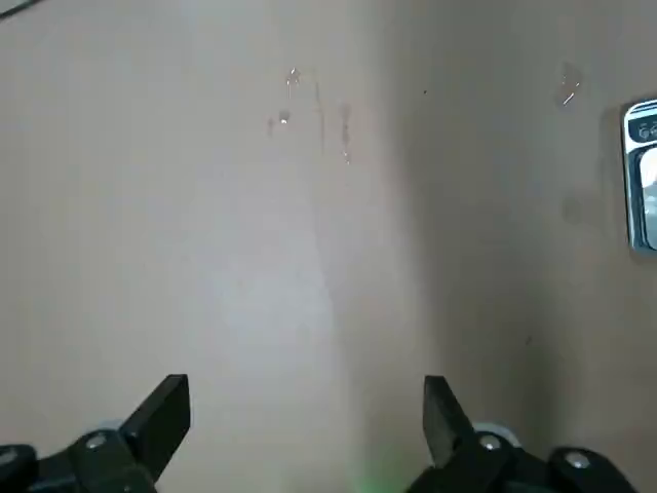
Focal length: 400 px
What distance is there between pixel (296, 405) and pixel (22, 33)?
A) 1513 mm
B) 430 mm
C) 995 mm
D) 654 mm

D

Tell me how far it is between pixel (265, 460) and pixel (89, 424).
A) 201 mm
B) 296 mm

B

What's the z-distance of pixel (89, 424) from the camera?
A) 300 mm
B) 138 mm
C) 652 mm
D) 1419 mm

C

